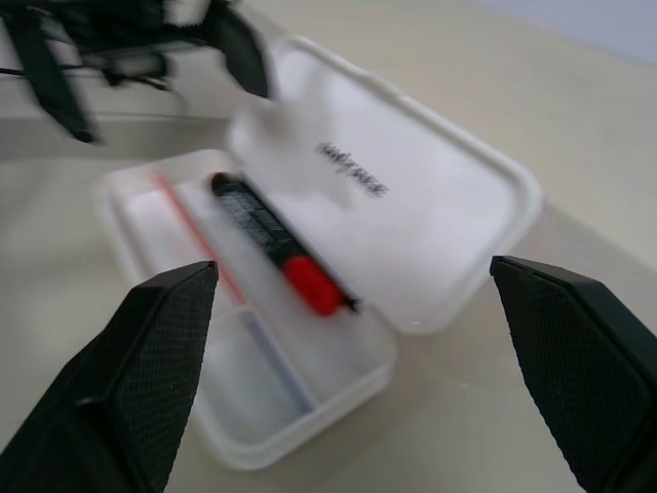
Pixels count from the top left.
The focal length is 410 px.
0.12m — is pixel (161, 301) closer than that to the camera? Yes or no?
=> yes
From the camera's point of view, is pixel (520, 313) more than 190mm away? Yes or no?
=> no
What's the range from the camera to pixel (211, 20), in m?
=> It's roughly 0.219m from the lens.
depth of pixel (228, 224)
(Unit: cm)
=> It's 25.6cm away.
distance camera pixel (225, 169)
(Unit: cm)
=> 28.2cm.
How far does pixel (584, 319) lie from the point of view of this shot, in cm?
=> That's 6.7cm.
